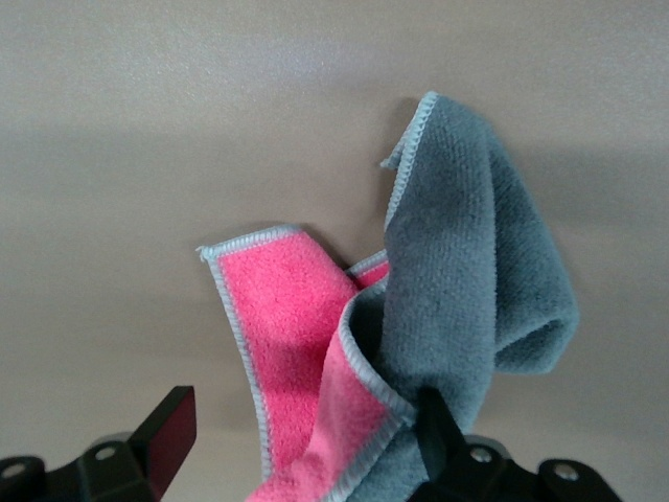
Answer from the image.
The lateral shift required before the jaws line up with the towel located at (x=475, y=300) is 2.3in to the right.
